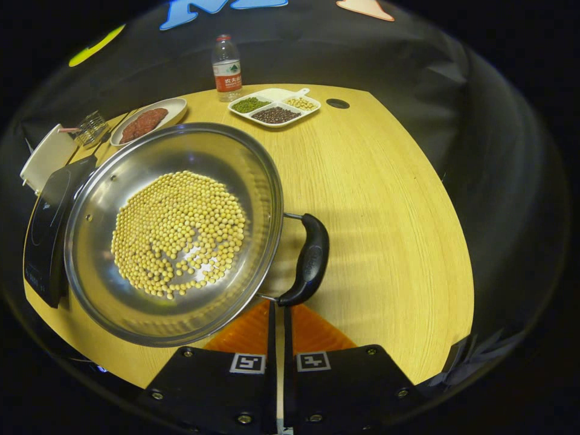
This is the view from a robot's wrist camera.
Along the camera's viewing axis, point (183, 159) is 0.222 meters out.
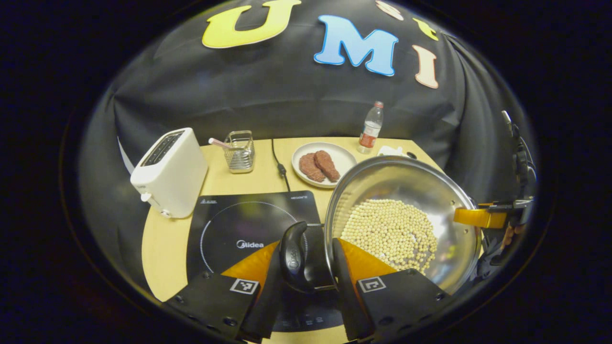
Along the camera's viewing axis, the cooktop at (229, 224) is 0.280 meters out.
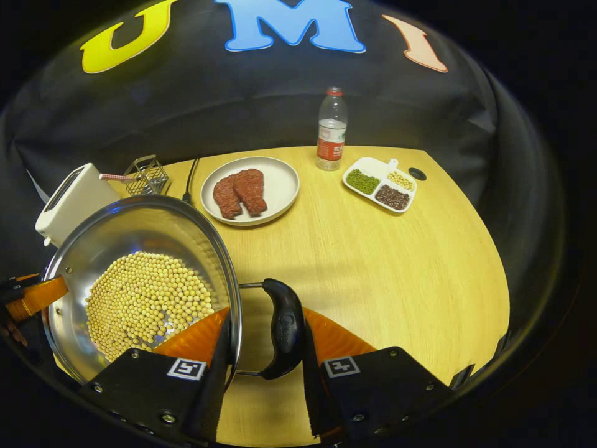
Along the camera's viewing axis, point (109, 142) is 0.338 meters out.
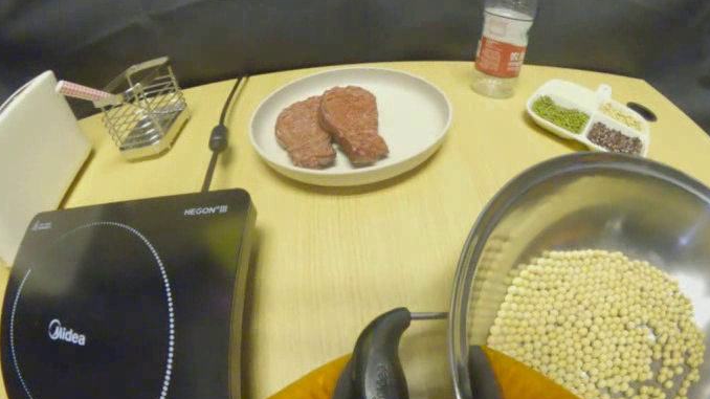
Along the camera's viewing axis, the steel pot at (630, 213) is 0.196 meters out.
